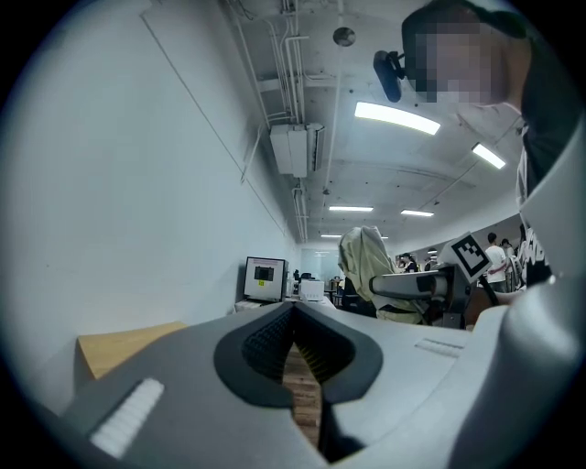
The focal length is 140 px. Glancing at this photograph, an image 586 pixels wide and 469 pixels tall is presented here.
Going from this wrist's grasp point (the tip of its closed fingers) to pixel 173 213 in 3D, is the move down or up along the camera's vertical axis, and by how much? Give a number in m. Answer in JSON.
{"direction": "up", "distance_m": 0.171}

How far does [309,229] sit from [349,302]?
3727 millimetres

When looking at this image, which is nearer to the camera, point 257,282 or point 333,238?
point 257,282

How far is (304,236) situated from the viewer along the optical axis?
4.86 meters

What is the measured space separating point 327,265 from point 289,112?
4.48m

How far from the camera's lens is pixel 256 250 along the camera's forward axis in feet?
6.29

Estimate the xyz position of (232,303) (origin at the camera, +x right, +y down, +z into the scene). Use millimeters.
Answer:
(-627, 729, 1272)

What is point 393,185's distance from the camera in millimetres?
2990

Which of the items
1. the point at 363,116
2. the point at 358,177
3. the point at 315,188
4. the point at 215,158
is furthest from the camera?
the point at 315,188

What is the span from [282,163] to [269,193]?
0.57 m

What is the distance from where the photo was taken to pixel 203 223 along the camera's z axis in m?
0.93

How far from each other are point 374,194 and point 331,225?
204.2 centimetres

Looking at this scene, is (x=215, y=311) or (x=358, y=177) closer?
(x=215, y=311)

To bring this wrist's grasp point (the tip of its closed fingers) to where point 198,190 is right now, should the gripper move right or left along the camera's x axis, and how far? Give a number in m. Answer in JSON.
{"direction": "left", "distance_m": 0.677}

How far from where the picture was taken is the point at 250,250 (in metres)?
1.71

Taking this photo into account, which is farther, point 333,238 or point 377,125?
point 333,238

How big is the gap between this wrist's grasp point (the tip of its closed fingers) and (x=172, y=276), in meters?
0.93

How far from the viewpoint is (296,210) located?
11.299ft

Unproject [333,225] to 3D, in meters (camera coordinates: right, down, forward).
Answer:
(1.587, -0.302, 5.169)

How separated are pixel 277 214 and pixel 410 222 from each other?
5.21 meters

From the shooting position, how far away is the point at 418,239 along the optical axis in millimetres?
4145

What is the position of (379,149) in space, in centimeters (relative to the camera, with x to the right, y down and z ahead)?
(163.7, -158.2, 210.3)

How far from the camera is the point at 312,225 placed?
5295mm

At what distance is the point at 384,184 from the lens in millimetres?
3028

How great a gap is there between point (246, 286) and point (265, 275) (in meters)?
0.24

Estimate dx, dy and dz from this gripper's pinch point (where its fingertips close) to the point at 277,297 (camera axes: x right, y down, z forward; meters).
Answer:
(-0.154, 0.584, 1.189)

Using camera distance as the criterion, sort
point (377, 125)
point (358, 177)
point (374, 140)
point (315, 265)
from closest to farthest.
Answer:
point (377, 125), point (374, 140), point (358, 177), point (315, 265)
